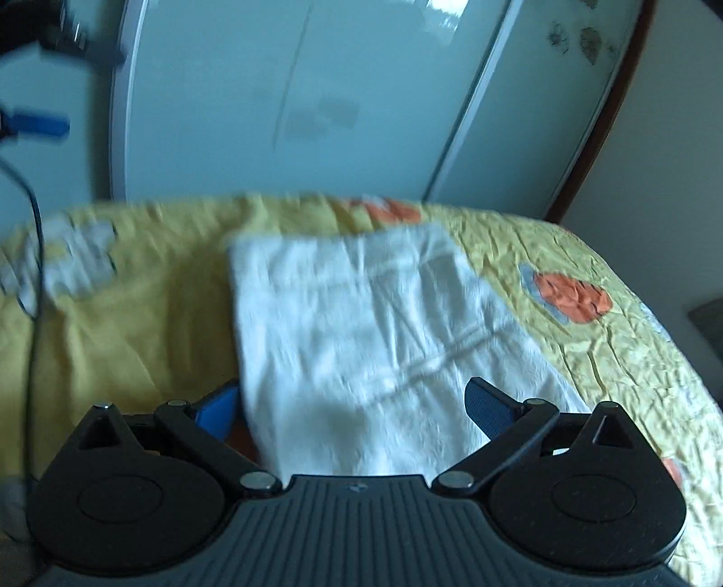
What's the camera depth reading for the spot at (96, 146) (centimetres)? Leave out the unit.

38.2

Tell me how far into the scene the spot at (605, 165) sits, measured from the camera. In centimetres, please. Leave out the unit.

104.6

Am I right that the spot at (318, 367) is closer to the camera than the spot at (173, 148), or not?

yes

camera to the spot at (607, 342) distance pls
In centimetres, please. Leave out the unit.

33.5

What distance separates the spot at (410, 312) from the camera (centimetres)? Leave out the unit.

22.4

How far is the spot at (96, 146) to the spot at (173, 148) (centimetres)? Leave out the unit.

14.5

I'd like the distance from the camera to the spot at (330, 322). In centimetres, please. Leave out the unit.

19.7

